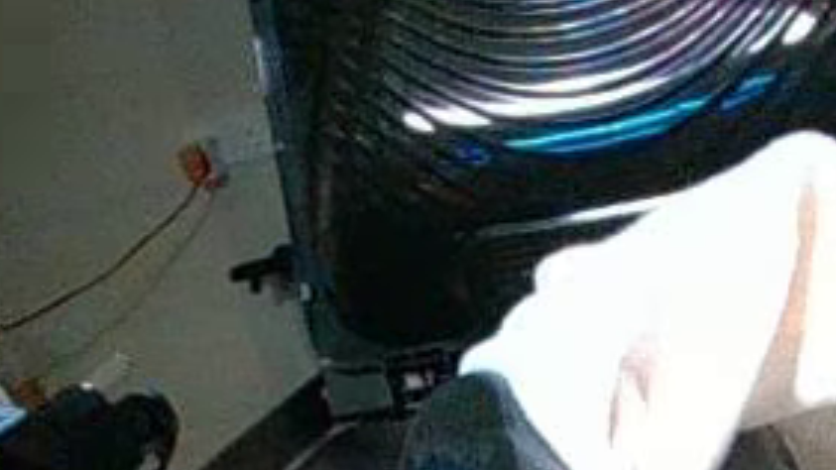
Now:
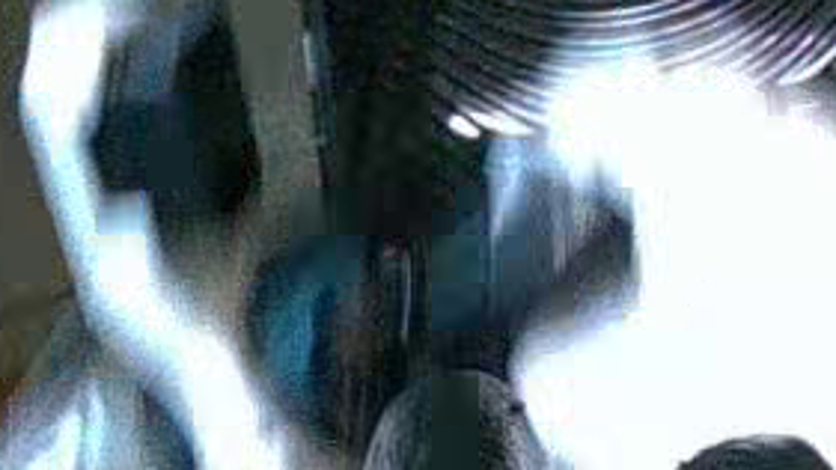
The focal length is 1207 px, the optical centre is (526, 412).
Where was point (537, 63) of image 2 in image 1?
[488, 54]
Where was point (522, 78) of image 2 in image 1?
[474, 70]
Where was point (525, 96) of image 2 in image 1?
[478, 88]
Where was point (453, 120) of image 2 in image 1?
[408, 117]
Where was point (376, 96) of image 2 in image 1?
[330, 95]
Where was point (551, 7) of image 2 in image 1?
out of view
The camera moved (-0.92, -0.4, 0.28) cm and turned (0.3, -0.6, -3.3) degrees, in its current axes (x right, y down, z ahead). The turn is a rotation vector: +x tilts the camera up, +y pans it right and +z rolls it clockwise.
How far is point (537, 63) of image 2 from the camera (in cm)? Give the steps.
Same point in image 1: (488, 54)
Lens distortion: small
Corrected for the turn = (488, 54) rotated by (-0.3, 0.6, 3.3) degrees = (521, 60)
Shift in x = 521 - 537 = -16 px
Pixels from centre = 521 - 526 = -5 px
Depth = (focal length * move right - pixels from centre * move ahead) / shift = (1207 * (-0.92) - (-5) * 0.28) / (-16) = (-1110.44 - (-1.4)) / (-16) = -1109.04 / (-16) = 69.3 cm
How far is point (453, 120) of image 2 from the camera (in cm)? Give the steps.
Same point in image 1: (408, 117)
Lens distortion: small
Corrected for the turn = (408, 117) rotated by (-0.3, 0.6, 3.3) degrees = (438, 118)
Shift in x = 438 - 453 = -15 px
Pixels from centre = 438 - 526 = -88 px
Depth = (focal length * move right - pixels from centre * move ahead) / shift = (1207 * (-0.92) - (-88) * 0.28) / (-15) = (-1110.44 - (-24.64)) / (-15) = -1085.8 / (-15) = 72.4 cm
